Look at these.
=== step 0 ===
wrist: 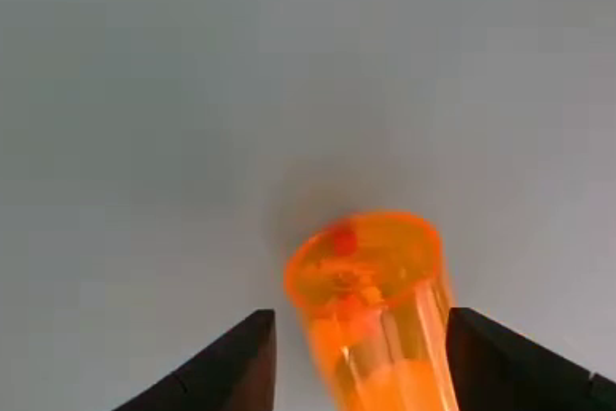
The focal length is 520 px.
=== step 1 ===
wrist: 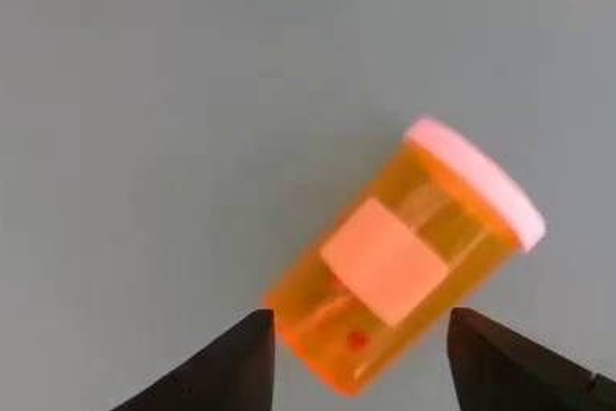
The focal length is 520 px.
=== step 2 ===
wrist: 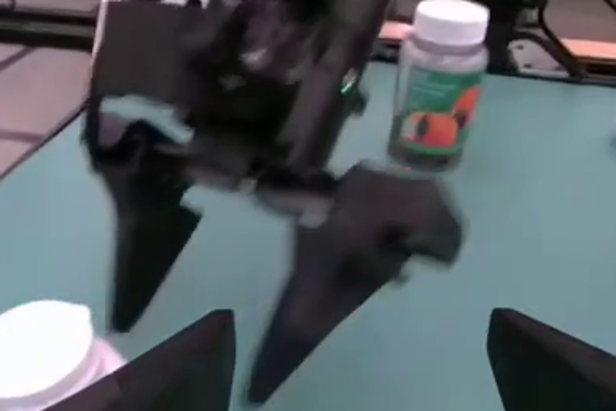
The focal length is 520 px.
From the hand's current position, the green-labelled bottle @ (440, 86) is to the right.
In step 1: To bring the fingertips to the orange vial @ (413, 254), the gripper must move 14 millimeters to the right, 9 millimeters up and 19 millimeters forward.
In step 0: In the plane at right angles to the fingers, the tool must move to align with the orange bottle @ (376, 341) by 6 millimeters to the right and 13 millimeters down.
